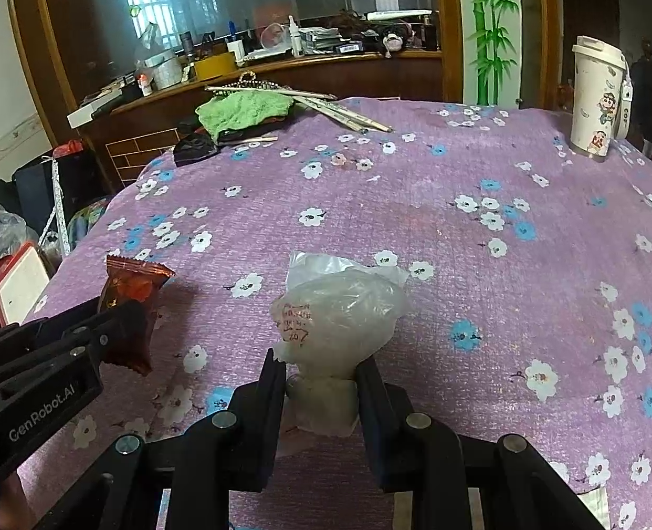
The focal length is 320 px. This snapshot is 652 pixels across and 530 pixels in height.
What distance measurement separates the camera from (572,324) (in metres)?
0.172

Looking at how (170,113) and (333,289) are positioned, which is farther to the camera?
(170,113)

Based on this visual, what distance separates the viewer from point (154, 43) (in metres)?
0.768

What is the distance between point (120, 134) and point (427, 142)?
971 mm

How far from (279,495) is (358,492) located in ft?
0.128

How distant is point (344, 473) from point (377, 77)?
73.3 cm

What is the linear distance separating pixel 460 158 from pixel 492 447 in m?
0.358

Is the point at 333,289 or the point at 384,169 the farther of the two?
the point at 384,169

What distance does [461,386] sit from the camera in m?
0.161

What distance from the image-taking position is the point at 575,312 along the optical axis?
7.01 inches

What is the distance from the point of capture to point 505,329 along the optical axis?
182mm

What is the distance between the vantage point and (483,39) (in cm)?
62.7

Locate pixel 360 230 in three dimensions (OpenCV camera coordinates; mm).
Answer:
(29, -29, 268)

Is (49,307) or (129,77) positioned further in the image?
(129,77)

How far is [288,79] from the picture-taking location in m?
0.664

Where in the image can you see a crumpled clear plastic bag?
(337, 311)

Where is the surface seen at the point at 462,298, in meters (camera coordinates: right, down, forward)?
(0.093, 0.022, 0.205)

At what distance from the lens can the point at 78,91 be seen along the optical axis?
31.39 inches
